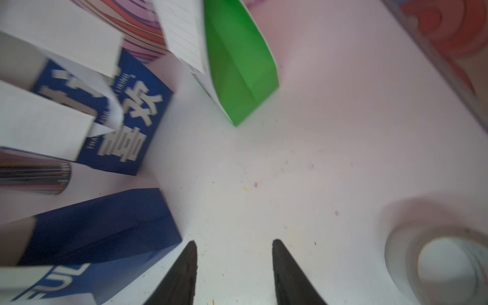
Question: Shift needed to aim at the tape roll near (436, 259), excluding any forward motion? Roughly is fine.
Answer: right 23 cm; down 10 cm

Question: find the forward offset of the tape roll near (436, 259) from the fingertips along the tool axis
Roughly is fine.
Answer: around 6 cm

